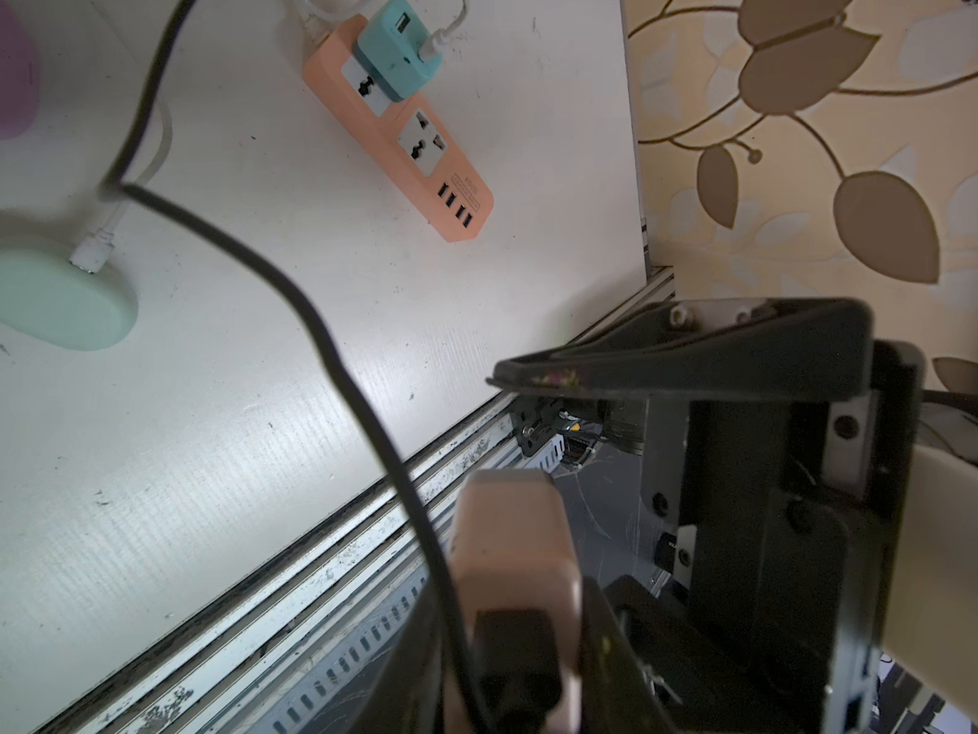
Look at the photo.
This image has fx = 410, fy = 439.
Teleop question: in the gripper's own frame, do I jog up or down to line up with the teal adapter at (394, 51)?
Up.
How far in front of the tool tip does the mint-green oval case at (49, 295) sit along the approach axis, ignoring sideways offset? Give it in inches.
~4.9 inches.
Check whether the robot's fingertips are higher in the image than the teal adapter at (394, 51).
No.
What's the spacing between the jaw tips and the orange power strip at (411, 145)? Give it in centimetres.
~30.4 centimetres.
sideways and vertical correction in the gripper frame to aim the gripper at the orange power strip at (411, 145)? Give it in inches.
3.0 inches to the left and 3.4 inches up.
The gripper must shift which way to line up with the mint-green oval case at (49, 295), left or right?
Left.
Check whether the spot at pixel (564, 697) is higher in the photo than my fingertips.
No.
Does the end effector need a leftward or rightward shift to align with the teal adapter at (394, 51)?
Left.
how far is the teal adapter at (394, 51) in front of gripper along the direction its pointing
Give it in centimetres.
~24.3 centimetres.
